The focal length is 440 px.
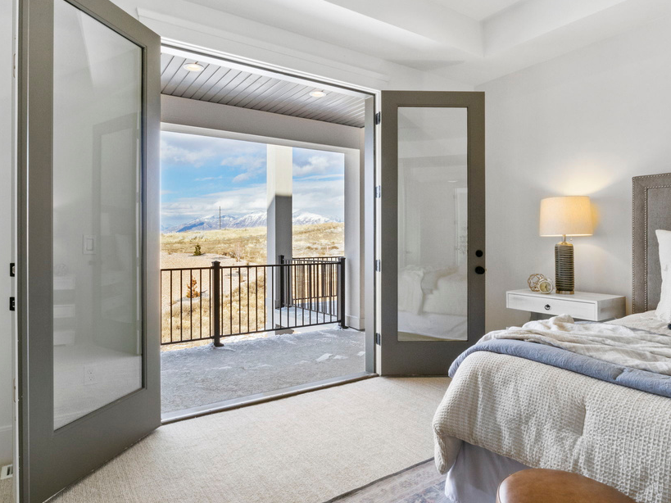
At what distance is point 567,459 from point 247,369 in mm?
2919

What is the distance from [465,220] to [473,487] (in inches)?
89.9

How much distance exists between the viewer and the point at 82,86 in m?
2.09

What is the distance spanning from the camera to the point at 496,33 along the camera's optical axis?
3491 mm

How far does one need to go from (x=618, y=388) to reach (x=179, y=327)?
21.9ft

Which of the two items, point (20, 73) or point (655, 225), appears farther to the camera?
point (655, 225)

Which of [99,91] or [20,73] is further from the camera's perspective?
[99,91]

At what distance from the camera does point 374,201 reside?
366 centimetres

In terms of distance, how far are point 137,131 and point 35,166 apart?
709 millimetres

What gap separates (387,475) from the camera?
2.05 metres

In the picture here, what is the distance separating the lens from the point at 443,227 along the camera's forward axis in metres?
3.64

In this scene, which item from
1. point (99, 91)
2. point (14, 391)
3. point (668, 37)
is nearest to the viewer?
point (14, 391)

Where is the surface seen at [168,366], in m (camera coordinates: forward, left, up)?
(4.00, 1.51, -1.04)

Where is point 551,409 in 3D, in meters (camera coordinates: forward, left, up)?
(1.50, -0.73, -0.53)

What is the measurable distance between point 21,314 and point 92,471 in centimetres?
85

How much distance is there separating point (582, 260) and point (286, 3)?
2.91 metres

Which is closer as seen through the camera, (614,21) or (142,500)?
(142,500)

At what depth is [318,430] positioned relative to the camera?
254 cm

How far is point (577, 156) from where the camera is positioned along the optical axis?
3.52 m

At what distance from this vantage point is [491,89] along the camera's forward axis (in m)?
4.15

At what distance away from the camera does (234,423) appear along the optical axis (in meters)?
2.64

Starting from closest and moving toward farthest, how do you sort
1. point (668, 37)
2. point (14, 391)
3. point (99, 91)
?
point (14, 391) < point (99, 91) < point (668, 37)

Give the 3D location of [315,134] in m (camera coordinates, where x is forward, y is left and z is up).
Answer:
(5.69, 0.27, 1.51)
